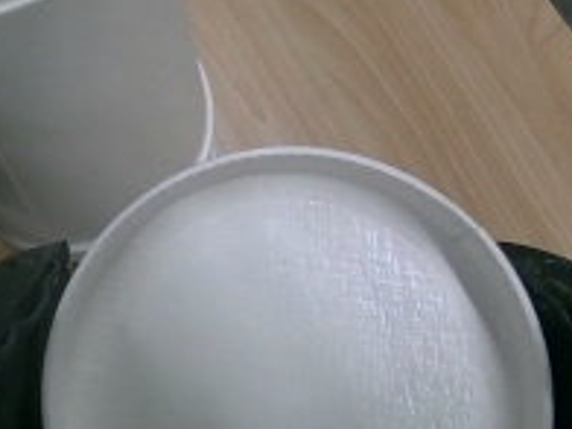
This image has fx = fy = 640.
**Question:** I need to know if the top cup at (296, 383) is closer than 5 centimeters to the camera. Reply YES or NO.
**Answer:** NO

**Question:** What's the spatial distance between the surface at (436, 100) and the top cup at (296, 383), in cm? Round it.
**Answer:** 32 centimeters

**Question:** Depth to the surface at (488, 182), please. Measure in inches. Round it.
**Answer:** 14 inches

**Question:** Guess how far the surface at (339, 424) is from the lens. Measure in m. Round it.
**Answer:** 0.08 meters

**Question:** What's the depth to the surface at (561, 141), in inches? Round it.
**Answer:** 15 inches

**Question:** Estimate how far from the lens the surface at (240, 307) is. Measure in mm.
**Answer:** 80 millimeters

